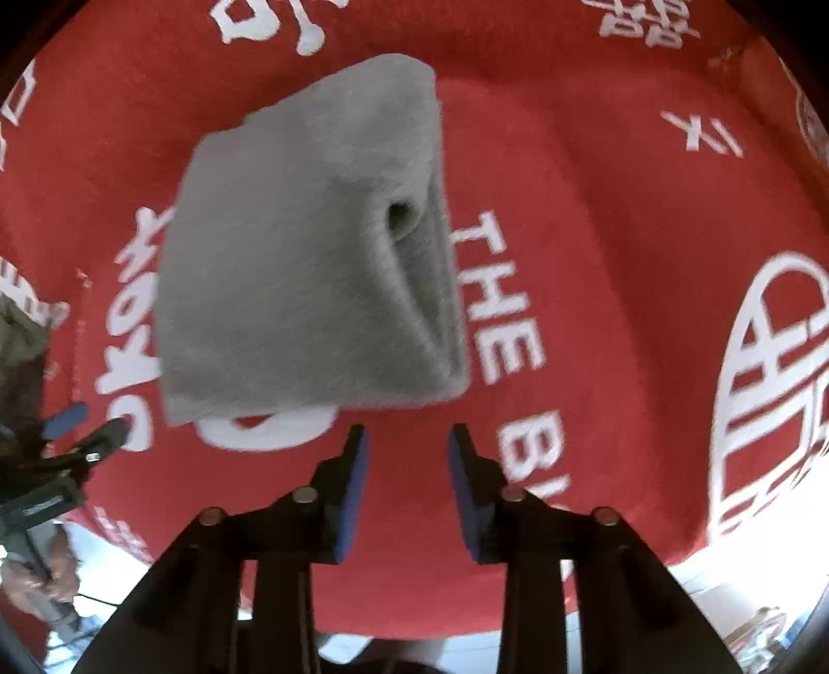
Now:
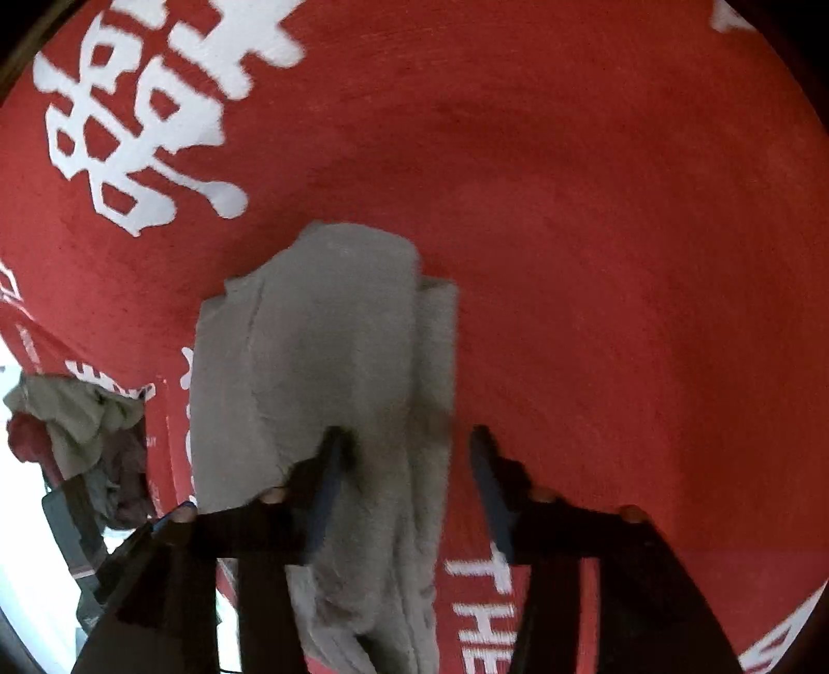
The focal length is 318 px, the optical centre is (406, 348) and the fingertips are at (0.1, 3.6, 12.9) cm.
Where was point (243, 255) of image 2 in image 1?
[283, 87]
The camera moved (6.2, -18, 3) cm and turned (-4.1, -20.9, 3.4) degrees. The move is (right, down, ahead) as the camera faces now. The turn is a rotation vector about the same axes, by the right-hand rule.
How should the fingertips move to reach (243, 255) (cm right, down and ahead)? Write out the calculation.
In image 1: (283, 87)
Lens distortion: too large to triangulate
Depth by eye ≈ 18.1 cm
Right of the camera ≈ -10.6 cm
Down from the camera ≈ -6.0 cm
From the fingertips = (right, down, depth) − fingertips = (-10.6, -6.0, 18.1) − (0.1, 3.6, 12.9) = (-10.7, -9.6, 5.2) cm
Between the fingers? no
